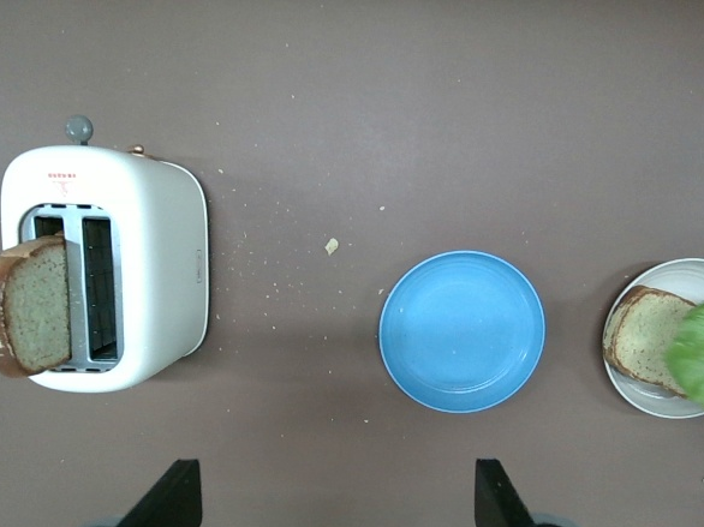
- If the robot turns its camera a little to the right, does the blue plate at (463, 317) move toward the middle of the view?
= yes
- Poking the white toaster at (129, 210) so it moves toward the image's vertical centre line: left or right side?
= left
- If you faced the camera, which of your ears, left or right, would be farther from the slice at (24, 288)?
= left
